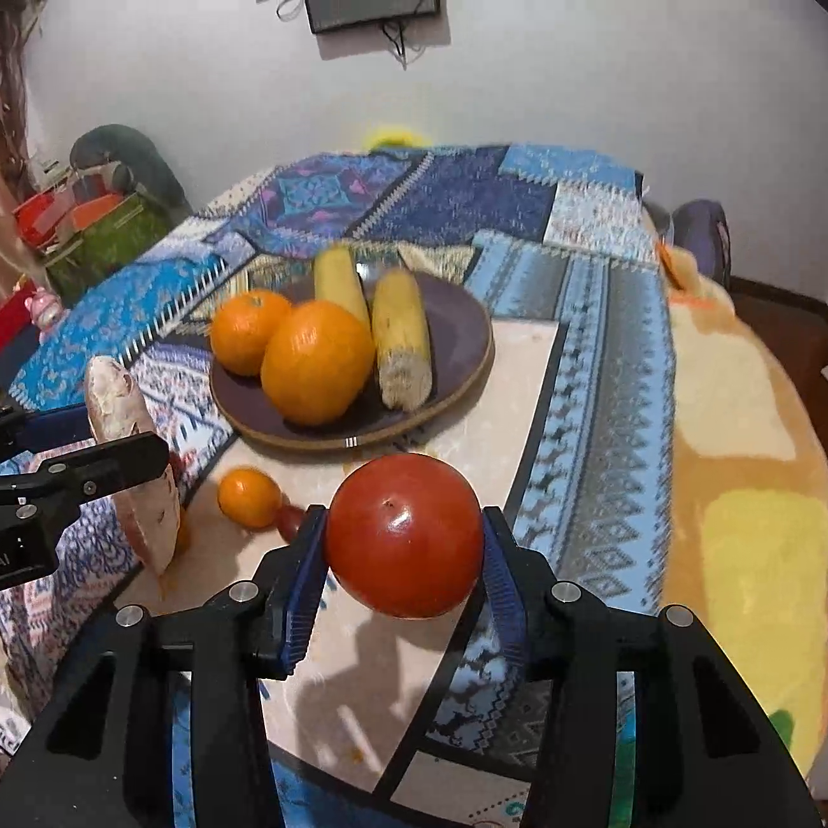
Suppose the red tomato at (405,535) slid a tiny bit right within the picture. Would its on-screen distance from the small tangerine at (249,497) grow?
yes
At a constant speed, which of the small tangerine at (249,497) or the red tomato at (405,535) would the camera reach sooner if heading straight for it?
the red tomato
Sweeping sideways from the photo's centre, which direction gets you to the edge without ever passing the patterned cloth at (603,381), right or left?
left
